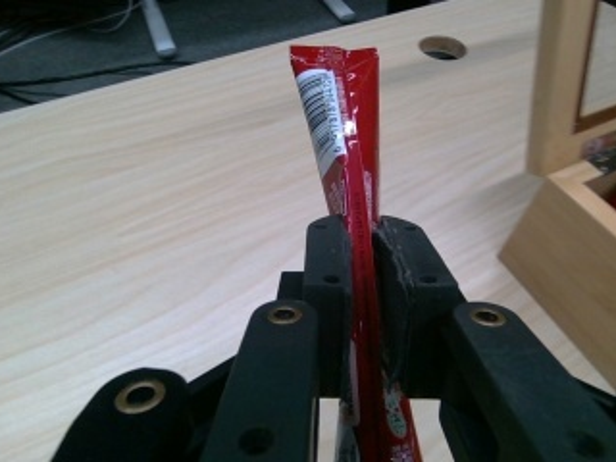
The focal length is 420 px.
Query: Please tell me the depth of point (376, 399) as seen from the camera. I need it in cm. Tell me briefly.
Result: Estimated at 8.3cm.
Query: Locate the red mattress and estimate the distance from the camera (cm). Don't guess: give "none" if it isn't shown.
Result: none
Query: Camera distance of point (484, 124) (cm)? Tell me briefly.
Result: I'd estimate 35.1cm.
